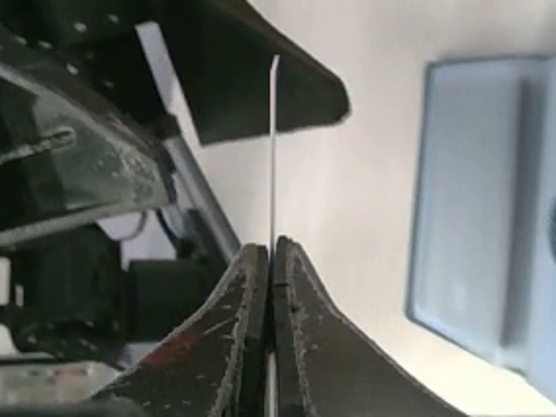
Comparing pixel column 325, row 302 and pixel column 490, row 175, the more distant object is pixel column 490, row 175.
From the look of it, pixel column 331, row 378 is 85 millimetres from the camera.
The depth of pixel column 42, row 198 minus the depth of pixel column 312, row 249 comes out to -193 millimetres.
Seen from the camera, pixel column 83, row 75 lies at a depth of 271 millimetres.
